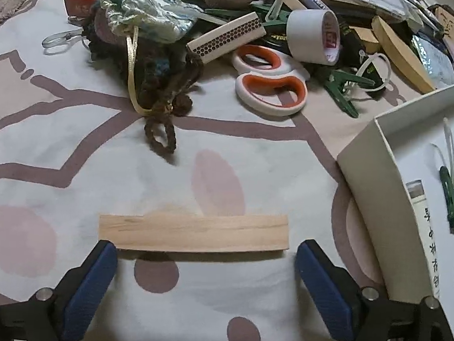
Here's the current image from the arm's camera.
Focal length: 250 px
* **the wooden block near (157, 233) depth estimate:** 12 cm
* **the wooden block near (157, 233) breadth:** 2 cm
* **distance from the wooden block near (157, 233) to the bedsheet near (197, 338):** 6 cm
